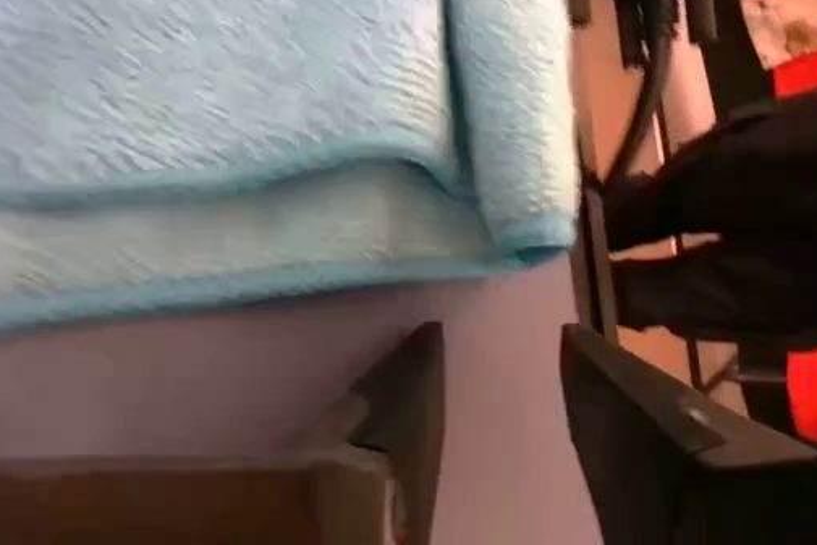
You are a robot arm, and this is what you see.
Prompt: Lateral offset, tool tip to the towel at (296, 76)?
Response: Left by 0.035 m

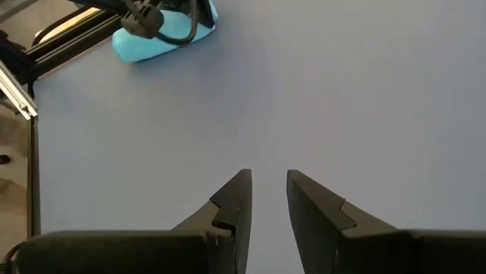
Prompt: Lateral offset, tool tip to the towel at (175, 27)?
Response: Left by 0.115 m

